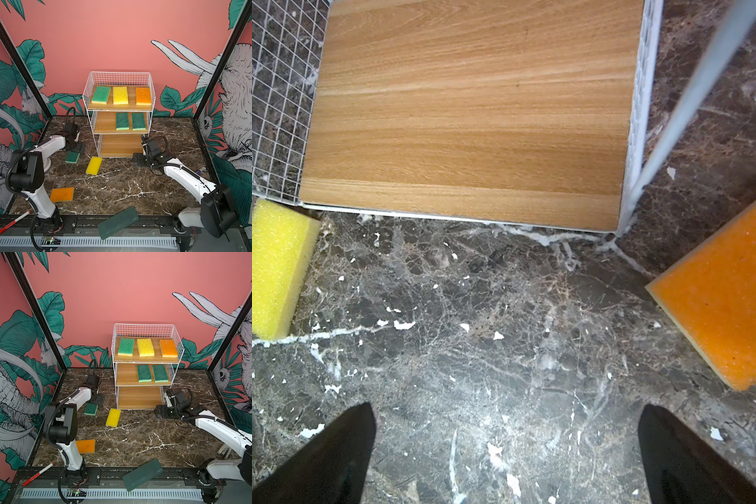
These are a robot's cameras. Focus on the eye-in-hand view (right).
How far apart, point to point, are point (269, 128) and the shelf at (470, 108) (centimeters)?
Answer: 25.0 centimeters.
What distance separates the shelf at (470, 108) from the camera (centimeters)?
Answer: 23.0 centimeters.
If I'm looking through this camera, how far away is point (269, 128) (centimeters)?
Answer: 31.7 centimeters.
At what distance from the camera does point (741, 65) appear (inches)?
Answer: 7.4 inches.
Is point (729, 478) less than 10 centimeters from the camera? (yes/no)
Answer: Yes.
